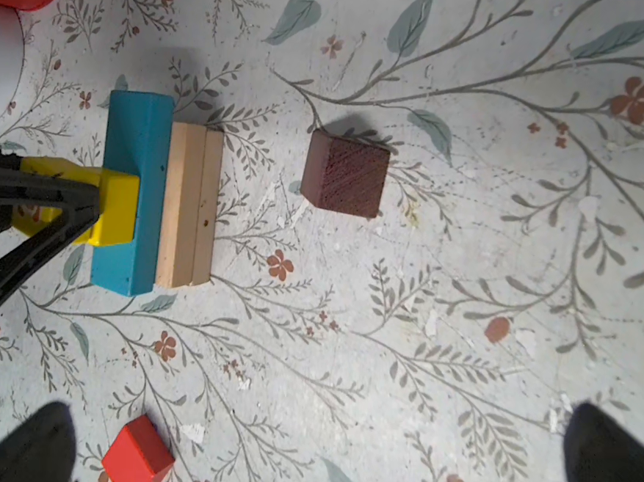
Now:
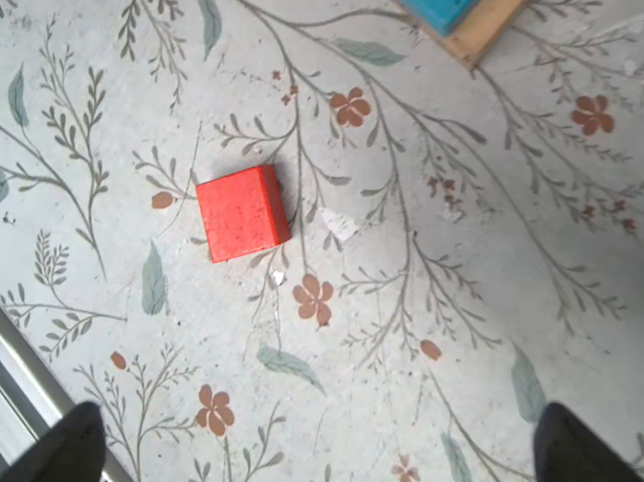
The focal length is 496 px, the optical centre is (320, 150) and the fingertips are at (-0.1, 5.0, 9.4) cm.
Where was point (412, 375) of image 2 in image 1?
out of view
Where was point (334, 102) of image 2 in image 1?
[157, 348]
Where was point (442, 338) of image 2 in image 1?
[282, 481]
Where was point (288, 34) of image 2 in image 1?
[118, 319]
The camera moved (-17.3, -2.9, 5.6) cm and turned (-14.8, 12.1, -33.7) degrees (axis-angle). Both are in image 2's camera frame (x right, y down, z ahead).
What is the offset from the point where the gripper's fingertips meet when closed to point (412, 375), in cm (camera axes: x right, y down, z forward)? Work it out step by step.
Match in image 1: out of view, so can't triangulate
Depth ≈ 19.0 cm
Right of the camera ≈ 3.5 cm
Down from the camera ≈ 8.1 cm
From the fingertips = (right, down, depth) − fingertips = (3.5, 8.1, 19.0) − (-0.1, 5.0, 9.4) = (3.6, 3.1, 9.6) cm
Would the fingertips close on that exact spot? no
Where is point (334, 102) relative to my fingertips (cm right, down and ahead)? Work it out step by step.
Match in image 1: (157, 348)
Lens distortion: small
Without the rotation = (157, 348) rotated by (14.8, -12.1, 33.7) degrees = (-9, 70)
Parallax in x = -9 − 334 = -343 px
Pixels from centre = -9 − 320 = -329 px
Depth = (focal length × move right − pixels from centre × move ahead) / parallax = (496 × (-17.3) − (-329) × 5.6) / (-343) = (-8580.8 − (-1842.4)) / (-343) = -6738.4 / (-343) = 19.6 cm
Right of the camera = (x − centre x) × depth / focal length = (334 − 320) × 19.6 / 496 = 0.6 cm
Down from the camera = (y − centre y) × depth / focal length = (102 − 150) × 19.6 / 496 = -1.9 cm
From the fingertips = (right, down, depth) − fingertips = (0.6, -1.9, 19.6) − (-0.1, 5.0, 9.4) = (0.7, -6.9, 10.2) cm
Would the fingertips close on that exact spot? no
